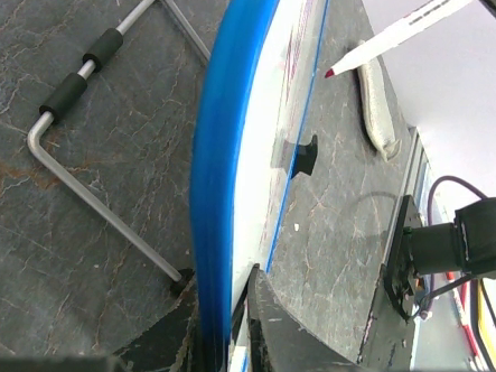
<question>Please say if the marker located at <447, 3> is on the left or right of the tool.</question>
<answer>The answer is right.</answer>
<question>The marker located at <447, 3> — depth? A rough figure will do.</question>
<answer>Estimated at 200 millimetres.</answer>
